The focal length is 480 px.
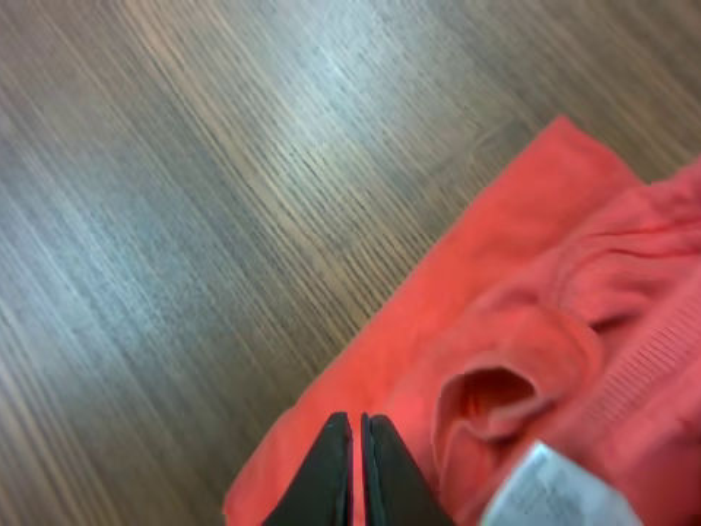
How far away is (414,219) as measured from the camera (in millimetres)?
175

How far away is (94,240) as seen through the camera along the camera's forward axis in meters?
0.205

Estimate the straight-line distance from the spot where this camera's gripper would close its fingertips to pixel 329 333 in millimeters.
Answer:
87

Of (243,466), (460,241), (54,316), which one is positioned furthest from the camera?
(54,316)

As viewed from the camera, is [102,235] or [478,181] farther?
[102,235]

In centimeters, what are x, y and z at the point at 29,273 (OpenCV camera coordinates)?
(-14.1, 0.5, 21.1)

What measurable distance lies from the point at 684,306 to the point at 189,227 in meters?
0.172

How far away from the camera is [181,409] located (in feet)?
0.635

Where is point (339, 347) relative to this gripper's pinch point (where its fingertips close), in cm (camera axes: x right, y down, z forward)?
(-0.7, -0.3, 8.4)

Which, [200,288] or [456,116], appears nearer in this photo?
[456,116]

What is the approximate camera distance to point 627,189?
0.153 metres

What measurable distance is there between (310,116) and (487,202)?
76mm

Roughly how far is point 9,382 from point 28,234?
6.6cm

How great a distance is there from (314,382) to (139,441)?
3.40 inches

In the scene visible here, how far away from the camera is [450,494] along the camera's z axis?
12.4 centimetres

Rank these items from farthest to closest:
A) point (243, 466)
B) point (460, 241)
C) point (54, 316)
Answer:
point (54, 316)
point (243, 466)
point (460, 241)

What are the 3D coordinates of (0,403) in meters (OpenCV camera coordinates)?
(-0.154, 0.062, 0.213)

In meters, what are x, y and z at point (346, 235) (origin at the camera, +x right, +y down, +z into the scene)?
(-0.001, -0.010, 0.180)

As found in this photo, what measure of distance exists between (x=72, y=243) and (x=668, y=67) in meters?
0.242

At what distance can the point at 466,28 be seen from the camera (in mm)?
173

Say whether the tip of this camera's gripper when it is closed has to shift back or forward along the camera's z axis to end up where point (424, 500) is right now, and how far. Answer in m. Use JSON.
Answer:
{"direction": "back", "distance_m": 0.035}

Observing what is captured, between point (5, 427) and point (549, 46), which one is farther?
point (5, 427)

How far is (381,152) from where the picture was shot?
0.179 metres

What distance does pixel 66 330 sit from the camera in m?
0.206

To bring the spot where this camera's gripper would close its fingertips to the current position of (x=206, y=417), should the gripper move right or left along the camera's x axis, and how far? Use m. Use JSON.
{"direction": "left", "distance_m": 0.060}

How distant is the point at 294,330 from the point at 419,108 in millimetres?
97

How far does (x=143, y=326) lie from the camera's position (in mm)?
198
